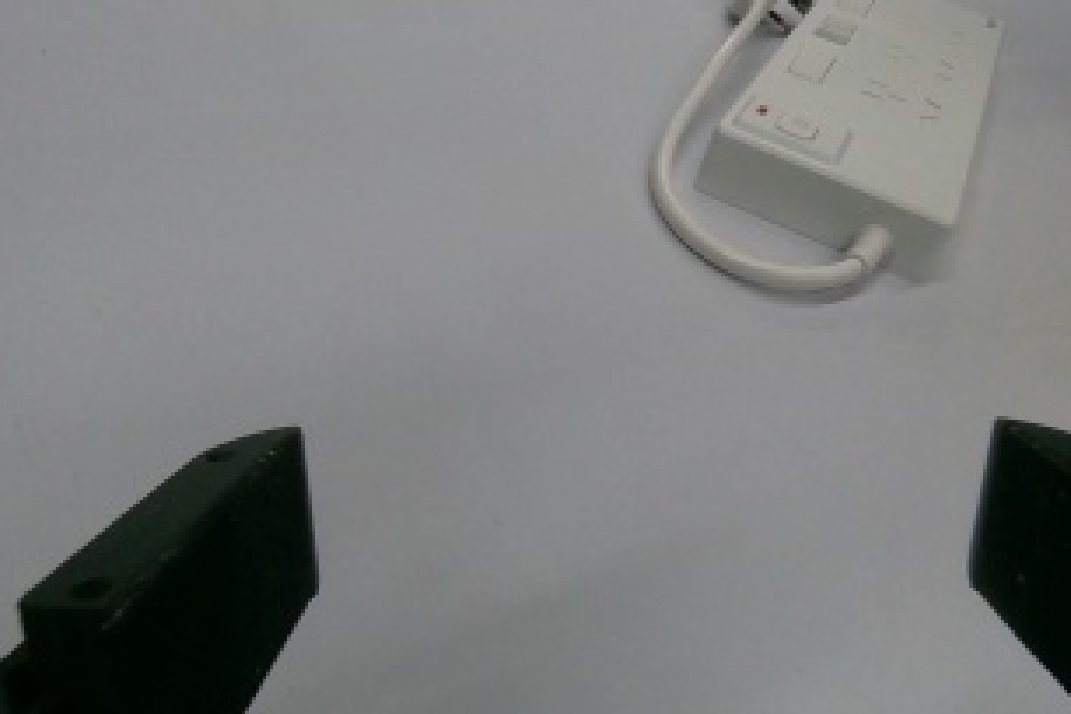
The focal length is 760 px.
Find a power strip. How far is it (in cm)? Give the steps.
Position in the image: (838, 155)
Edge pixels: (757, 77), (972, 152)
Size in the image = √((972 - 757)² + (152 - 77)²) = 228 px
True size ≈ 8.3 cm
Depth = focal length · true size / size in the image = 760 · 8.3 / 228 = 27.7 cm
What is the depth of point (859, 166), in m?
0.253
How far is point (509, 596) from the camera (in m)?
0.160
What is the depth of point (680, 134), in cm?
27.5
